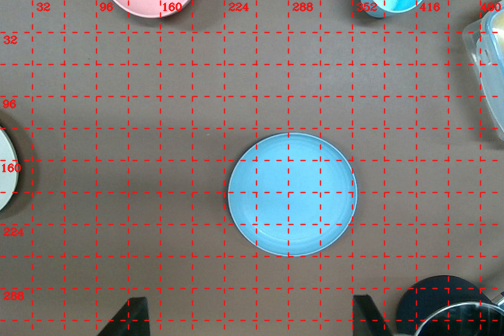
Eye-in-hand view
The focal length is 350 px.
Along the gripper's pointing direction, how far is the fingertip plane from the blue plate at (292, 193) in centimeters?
about 39.0 cm
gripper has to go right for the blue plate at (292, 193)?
yes
